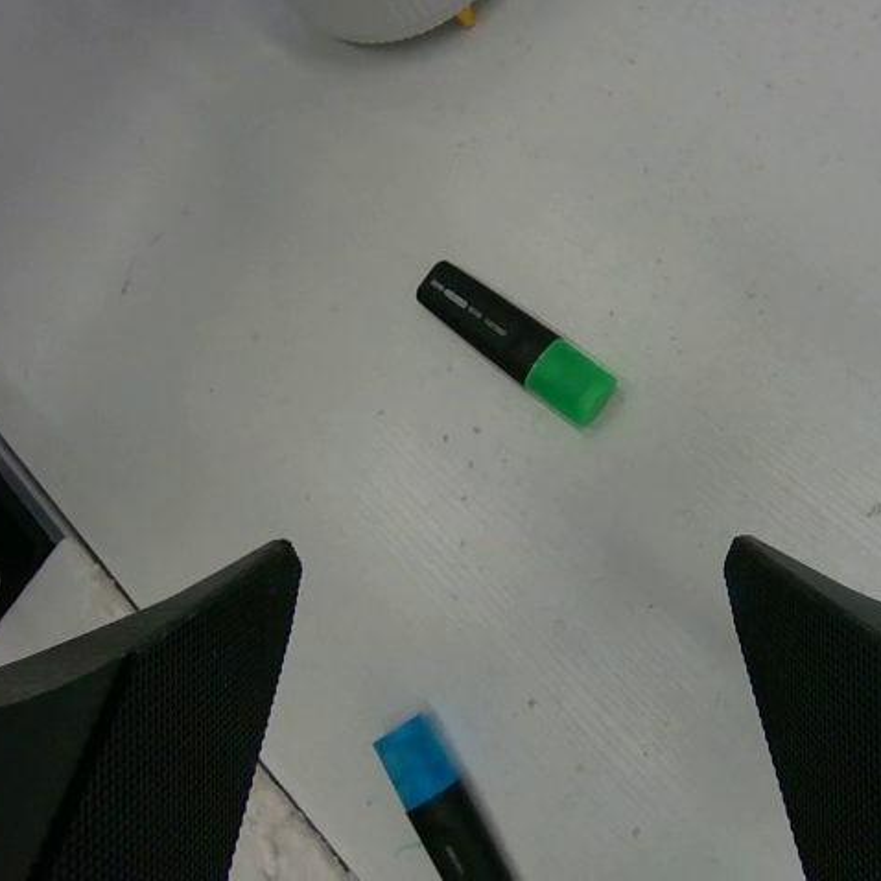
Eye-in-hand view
**Could you estimate how far the blue-ended highlighter at x=441, y=811 is from the camera? No need to be exact.**
30 centimetres.

**Is the breadth of the green-ended highlighter at x=511, y=338 smaller than 1 centimetre? (yes/no)**
No.

**What distance separates the green-ended highlighter at x=511, y=338 from the camera? No need to be exact.**
32 centimetres.

